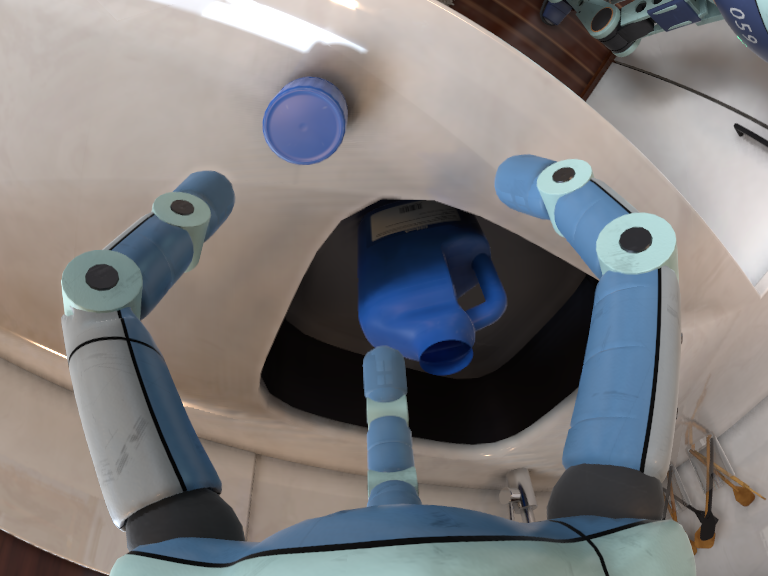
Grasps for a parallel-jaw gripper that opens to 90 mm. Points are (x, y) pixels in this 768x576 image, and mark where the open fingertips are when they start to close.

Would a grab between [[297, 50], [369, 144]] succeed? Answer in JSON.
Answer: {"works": true}

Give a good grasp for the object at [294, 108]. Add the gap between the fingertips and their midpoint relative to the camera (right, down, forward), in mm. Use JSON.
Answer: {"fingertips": [[260, 95], [356, 136]], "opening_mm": 78, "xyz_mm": [-55, -126, 266]}

